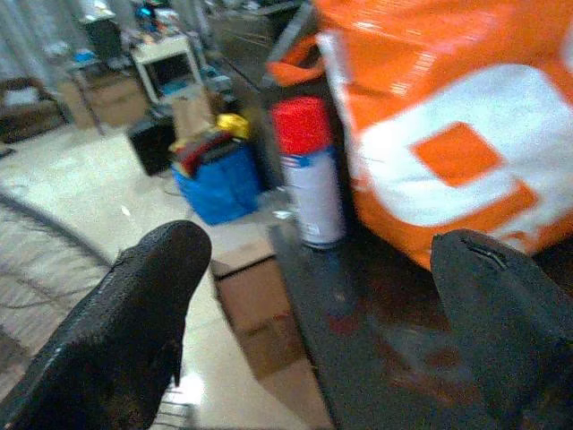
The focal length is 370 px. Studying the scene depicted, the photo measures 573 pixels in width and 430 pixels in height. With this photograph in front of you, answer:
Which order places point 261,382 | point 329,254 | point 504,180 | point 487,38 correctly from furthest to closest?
point 261,382, point 329,254, point 504,180, point 487,38

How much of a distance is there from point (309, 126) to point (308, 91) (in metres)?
0.062

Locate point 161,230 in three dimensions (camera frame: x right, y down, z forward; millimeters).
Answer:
(-31, 4, 87)

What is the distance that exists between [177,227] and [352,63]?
25.2 centimetres

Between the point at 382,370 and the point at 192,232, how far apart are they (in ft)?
0.993

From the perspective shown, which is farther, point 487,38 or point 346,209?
point 346,209

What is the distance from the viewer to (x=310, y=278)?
45.2 centimetres

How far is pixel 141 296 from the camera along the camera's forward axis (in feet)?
0.222

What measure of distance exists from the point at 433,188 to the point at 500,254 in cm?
25.0

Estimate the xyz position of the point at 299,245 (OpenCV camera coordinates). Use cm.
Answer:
(1.3, 4.0, 50.1)

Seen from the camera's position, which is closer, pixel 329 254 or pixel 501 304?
pixel 501 304

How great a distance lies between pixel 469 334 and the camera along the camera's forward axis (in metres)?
0.080

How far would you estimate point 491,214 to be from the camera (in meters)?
0.323

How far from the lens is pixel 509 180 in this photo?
308 mm

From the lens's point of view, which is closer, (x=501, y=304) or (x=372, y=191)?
(x=501, y=304)

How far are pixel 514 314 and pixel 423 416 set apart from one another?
11.20 inches

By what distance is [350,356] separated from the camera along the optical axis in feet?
1.174

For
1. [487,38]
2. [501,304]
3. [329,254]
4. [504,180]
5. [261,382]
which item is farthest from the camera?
[261,382]

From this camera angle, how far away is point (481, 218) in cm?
32.4

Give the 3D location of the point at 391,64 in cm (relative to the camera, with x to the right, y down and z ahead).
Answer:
(7.7, -11.5, 27.7)

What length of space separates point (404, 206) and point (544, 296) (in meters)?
0.275

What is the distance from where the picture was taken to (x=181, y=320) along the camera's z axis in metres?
0.082

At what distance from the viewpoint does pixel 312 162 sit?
0.399 meters
